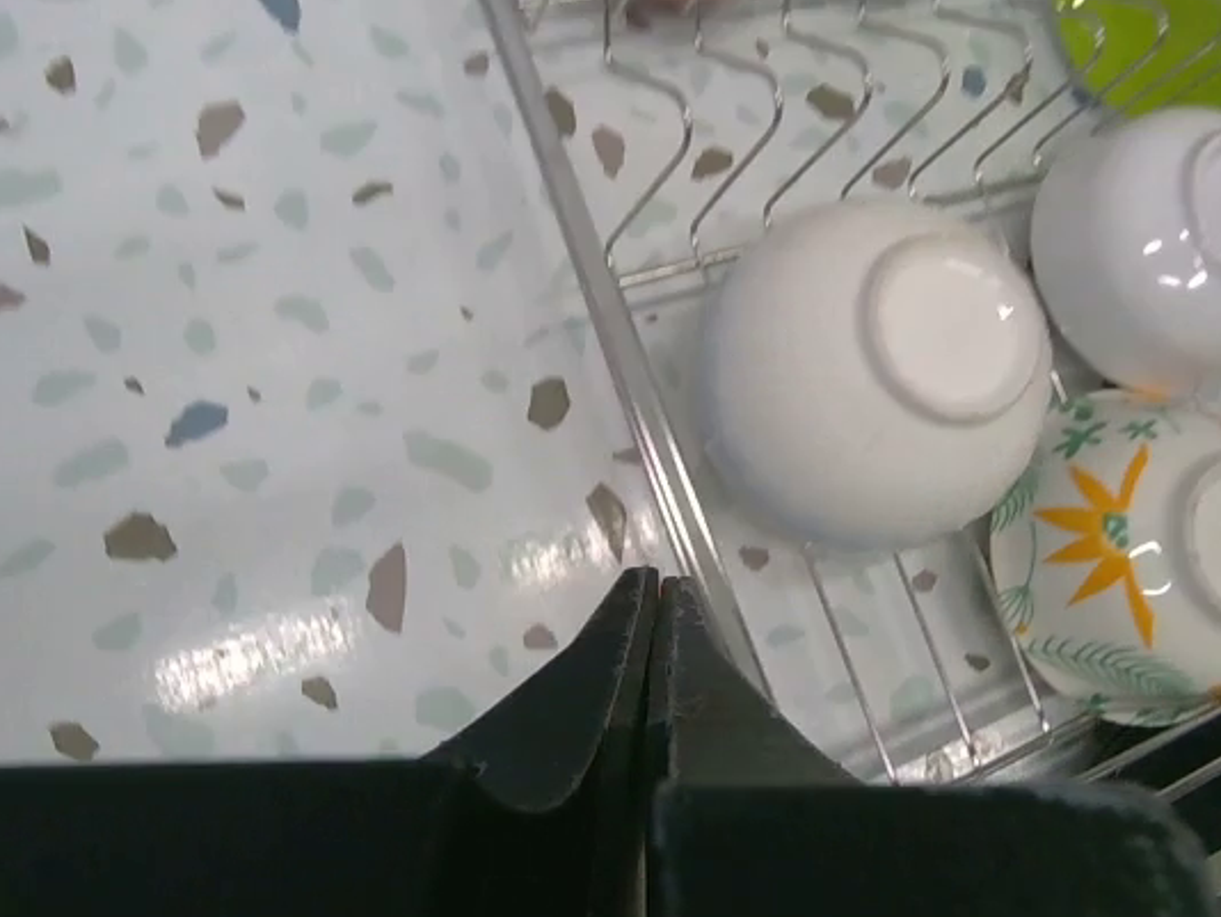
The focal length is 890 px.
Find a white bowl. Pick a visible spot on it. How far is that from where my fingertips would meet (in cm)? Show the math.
Where the fingertips would meet: at (660, 593), depth ≈ 14.8 cm
White bowl: at (874, 348), depth ≈ 24.2 cm
Ahead = object depth − fingertip depth = 24.2 − 14.8 = 9.4 cm
Right of the fingertips ≈ 5.3 cm
Down from the fingertips ≈ -5.1 cm
Total distance = √(ahead² + right² + down²) = √(9.4² + 5.3² + (-5.1)²) = 11.9 cm
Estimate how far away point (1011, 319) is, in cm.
25.6
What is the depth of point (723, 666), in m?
0.102
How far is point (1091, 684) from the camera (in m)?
0.297
